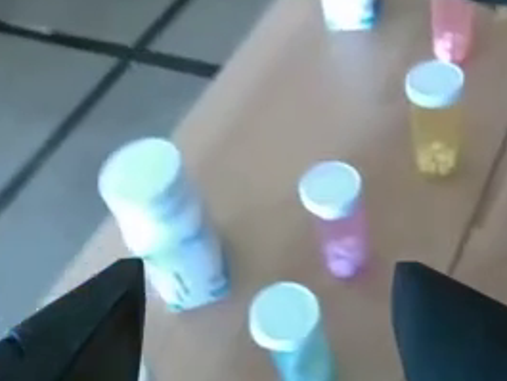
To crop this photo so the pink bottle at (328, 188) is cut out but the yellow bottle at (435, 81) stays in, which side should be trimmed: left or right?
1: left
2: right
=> 1: left
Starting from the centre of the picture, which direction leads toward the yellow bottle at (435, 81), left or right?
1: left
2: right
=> 2: right
